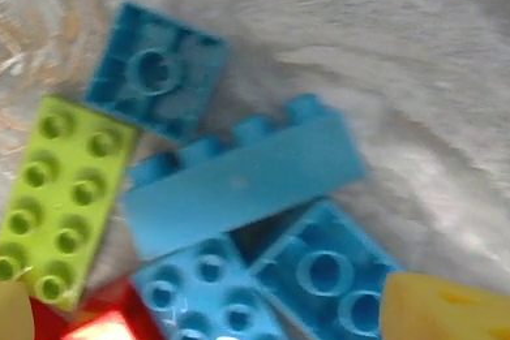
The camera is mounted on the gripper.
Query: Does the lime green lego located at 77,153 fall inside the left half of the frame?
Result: Yes
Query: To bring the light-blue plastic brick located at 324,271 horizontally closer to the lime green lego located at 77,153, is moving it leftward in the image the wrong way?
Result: No
